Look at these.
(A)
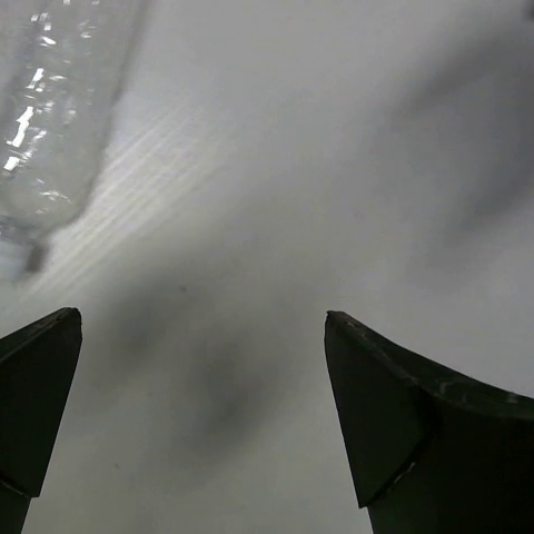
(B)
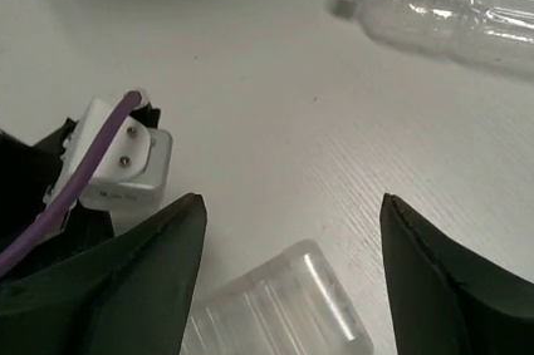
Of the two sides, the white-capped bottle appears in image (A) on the left.
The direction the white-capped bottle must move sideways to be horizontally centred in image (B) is left.
